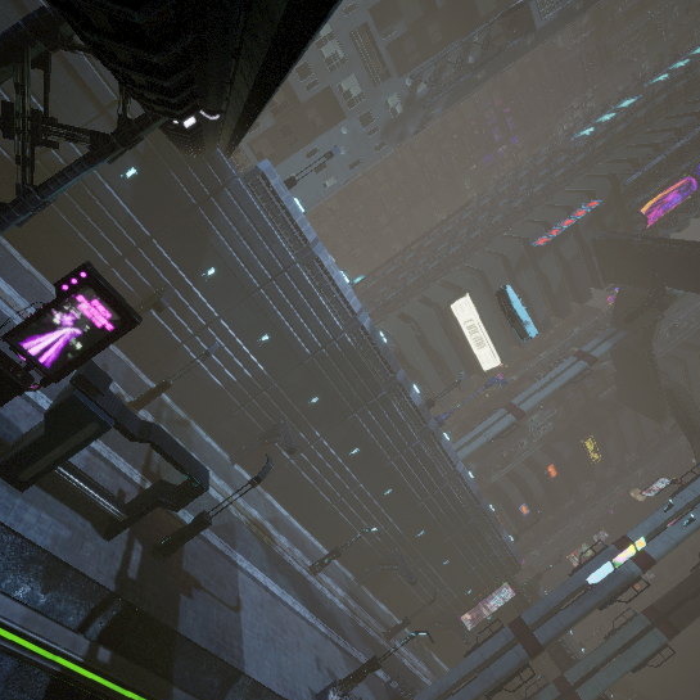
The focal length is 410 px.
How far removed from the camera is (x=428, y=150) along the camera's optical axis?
214 feet

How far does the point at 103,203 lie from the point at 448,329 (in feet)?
117

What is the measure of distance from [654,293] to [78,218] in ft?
162

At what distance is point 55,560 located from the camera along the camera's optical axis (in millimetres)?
12372

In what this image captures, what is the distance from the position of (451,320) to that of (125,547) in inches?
1466

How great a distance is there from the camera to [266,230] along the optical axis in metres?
24.7

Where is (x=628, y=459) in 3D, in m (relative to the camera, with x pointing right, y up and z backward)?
(43.21, -16.84, -65.75)

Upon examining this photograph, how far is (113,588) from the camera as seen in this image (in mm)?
13479

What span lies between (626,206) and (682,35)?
53.2m

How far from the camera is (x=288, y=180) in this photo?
1047 inches

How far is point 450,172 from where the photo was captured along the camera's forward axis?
66.4 meters

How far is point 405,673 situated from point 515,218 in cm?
4690

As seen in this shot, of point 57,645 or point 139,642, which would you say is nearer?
point 57,645

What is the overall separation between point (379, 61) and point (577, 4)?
20.9 m

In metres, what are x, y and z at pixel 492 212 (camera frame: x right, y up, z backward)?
(16.58, 16.18, -48.15)

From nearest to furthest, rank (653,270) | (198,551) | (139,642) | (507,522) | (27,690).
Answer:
(27,690) < (139,642) < (198,551) < (653,270) < (507,522)

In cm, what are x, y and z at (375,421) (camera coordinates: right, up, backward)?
(194, -556, -3240)

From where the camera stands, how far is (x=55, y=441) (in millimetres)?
12362

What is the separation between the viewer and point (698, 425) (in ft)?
143

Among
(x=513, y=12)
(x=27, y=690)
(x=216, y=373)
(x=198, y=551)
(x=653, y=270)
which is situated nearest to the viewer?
(x=27, y=690)

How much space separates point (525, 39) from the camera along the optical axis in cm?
3932

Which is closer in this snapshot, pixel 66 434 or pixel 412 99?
pixel 66 434

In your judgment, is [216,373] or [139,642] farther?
[216,373]
